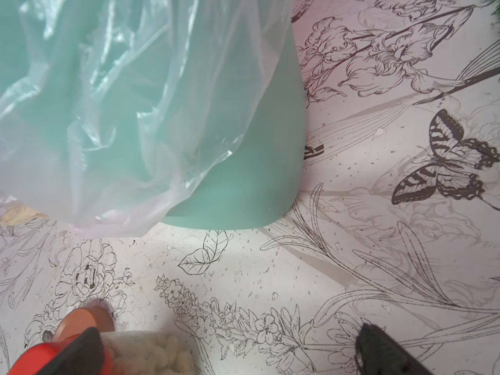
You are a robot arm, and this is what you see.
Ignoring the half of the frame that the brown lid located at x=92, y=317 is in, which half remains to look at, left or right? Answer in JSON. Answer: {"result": "right"}
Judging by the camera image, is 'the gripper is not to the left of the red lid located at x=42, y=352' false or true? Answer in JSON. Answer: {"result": "true"}
